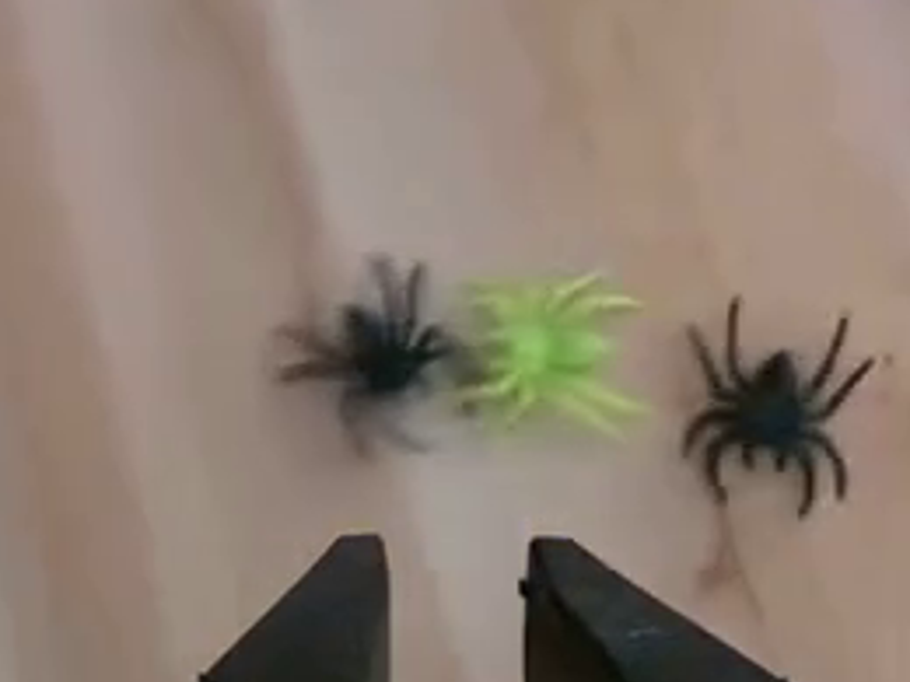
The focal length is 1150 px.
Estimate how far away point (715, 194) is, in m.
0.186
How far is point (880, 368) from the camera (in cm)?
17.6
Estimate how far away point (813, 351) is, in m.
0.178
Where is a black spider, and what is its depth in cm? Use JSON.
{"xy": [771, 410], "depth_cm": 17.7}
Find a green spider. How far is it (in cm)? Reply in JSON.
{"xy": [537, 341], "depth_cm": 18.3}
